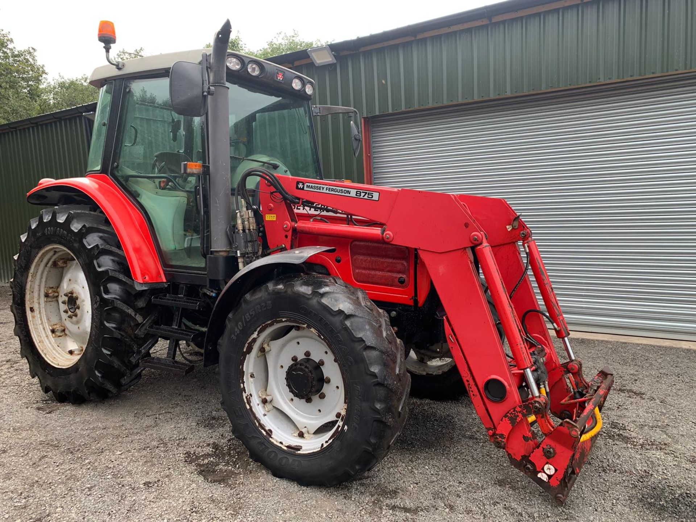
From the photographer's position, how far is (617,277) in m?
5.96

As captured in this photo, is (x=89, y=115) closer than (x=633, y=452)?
No

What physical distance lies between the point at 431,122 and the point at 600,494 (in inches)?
214

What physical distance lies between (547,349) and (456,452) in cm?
85

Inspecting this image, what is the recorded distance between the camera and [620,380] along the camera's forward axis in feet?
14.0

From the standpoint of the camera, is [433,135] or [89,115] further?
[433,135]

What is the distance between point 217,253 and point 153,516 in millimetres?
1517

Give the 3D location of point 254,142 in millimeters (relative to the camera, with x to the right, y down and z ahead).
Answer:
(-701, -892, 3557)

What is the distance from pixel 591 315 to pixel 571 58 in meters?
3.23

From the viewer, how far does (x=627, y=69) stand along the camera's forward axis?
5.53m

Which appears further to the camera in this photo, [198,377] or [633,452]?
[198,377]

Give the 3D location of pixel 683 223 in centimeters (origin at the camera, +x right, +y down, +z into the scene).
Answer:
(397, -44, 559)

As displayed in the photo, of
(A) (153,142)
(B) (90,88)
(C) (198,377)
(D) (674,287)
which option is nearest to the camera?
(A) (153,142)

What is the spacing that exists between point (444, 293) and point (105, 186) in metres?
2.80

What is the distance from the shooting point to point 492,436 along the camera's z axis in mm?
2367

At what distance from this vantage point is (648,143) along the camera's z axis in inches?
223

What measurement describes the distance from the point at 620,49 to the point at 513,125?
1415 mm

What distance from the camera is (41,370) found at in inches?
151

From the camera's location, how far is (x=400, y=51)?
6.73 m

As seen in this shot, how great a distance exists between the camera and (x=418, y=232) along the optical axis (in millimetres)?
2631

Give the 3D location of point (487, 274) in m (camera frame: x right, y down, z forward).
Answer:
(0.73, 0.07, 2.47)

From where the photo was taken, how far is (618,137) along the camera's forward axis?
5.80 meters

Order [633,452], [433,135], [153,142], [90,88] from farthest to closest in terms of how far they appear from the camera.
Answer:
[90,88] → [433,135] → [153,142] → [633,452]
